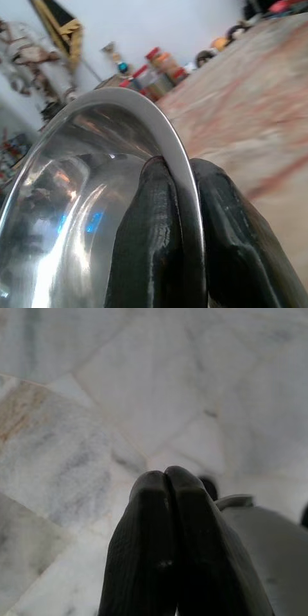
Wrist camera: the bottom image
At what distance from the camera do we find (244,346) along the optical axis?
25.82 inches

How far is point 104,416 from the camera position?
2.265 feet

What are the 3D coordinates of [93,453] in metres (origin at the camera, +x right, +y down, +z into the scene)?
(-0.160, -0.023, 0.692)

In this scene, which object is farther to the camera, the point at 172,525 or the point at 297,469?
the point at 297,469

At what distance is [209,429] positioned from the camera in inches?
25.91

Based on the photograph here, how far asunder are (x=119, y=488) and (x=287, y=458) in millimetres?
424

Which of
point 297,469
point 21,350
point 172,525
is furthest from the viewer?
point 21,350

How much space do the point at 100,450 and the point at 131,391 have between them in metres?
0.18

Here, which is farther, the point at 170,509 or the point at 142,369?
the point at 142,369

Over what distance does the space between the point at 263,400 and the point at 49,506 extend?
624 millimetres

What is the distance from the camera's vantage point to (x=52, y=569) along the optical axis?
2.292 feet

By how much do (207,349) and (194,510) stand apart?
0.68m

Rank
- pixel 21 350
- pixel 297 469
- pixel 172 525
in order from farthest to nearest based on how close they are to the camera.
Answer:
pixel 21 350 → pixel 297 469 → pixel 172 525

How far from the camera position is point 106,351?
27.31 inches

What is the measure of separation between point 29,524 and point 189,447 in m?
0.48

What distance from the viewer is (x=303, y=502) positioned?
24.90 inches

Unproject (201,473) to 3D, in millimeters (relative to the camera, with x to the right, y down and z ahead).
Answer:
(118, 30, 657)

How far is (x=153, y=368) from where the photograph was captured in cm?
67.9

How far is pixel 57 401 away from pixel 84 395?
7.9cm

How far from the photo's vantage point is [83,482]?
0.69 m

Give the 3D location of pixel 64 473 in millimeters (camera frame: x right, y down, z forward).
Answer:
(-242, 31, 700)

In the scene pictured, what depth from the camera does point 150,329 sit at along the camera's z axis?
0.68 m
